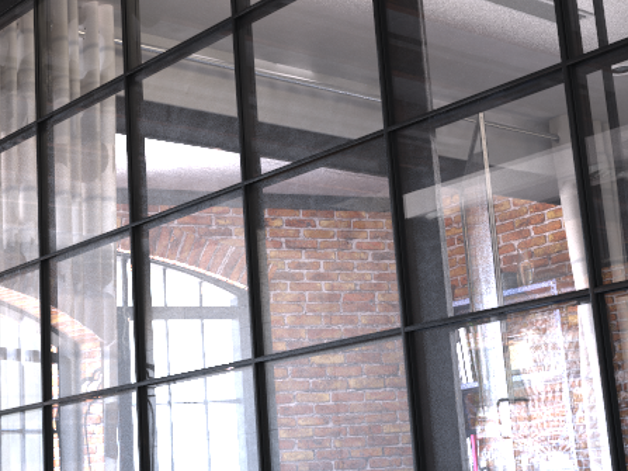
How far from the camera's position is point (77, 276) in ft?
10.3

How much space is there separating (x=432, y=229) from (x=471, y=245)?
3.9 inches

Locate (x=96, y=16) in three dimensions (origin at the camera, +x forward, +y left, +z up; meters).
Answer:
(3.18, 0.56, 0.56)

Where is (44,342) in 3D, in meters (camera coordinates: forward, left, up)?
(3.22, 0.69, -0.27)

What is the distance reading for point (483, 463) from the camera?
210 cm

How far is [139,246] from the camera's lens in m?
2.94

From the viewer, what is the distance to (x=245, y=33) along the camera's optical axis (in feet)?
8.86

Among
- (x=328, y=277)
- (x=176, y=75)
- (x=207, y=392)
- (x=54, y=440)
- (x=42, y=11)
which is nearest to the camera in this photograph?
(x=328, y=277)

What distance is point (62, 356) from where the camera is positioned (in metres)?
3.15

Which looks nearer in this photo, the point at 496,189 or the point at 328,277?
the point at 496,189

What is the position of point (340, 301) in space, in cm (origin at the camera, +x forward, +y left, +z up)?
(240, -5, -13)

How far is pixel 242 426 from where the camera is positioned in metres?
2.59

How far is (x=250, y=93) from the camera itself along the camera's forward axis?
2.67m

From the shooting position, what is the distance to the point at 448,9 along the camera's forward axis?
225cm

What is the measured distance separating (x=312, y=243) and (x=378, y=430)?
1.33 ft

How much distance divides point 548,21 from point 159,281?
1180mm

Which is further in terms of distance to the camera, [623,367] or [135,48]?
[135,48]

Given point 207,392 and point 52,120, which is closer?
point 207,392

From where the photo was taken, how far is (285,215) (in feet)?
8.35

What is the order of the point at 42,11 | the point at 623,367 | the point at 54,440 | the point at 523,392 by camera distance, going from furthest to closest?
the point at 42,11 → the point at 54,440 → the point at 523,392 → the point at 623,367

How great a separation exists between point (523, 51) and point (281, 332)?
30.6 inches

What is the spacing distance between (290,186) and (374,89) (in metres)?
0.29

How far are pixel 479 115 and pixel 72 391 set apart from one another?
1420mm
